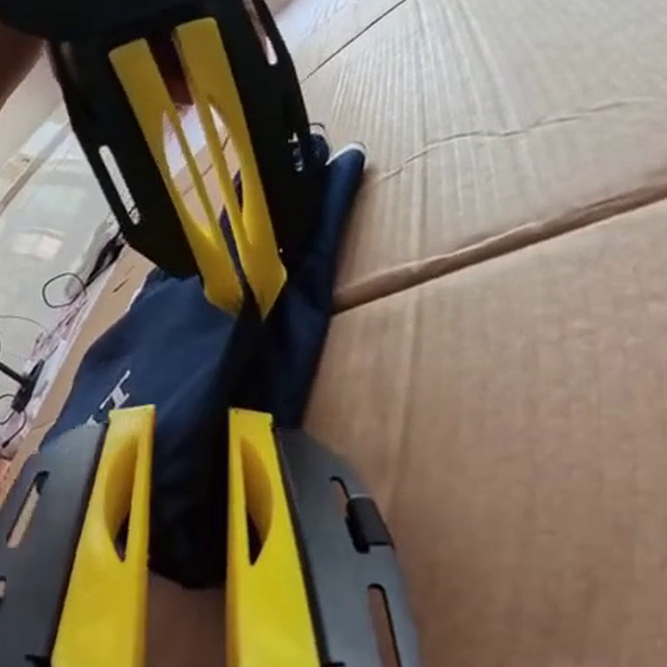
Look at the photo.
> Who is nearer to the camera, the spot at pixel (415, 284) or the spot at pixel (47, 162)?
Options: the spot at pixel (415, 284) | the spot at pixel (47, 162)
the spot at pixel (415, 284)
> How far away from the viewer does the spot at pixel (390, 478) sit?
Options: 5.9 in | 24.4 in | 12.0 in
5.9 in
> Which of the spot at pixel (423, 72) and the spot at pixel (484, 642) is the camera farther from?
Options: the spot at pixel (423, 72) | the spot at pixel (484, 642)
the spot at pixel (423, 72)
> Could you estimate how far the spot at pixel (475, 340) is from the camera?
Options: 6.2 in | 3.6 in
6.2 in
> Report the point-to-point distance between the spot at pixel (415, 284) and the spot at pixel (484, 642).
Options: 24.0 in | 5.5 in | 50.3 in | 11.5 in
5.5 in
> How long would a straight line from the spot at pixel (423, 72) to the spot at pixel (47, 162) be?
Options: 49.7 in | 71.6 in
71.6 in
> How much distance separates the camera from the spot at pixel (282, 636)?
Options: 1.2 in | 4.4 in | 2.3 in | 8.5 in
2.3 in
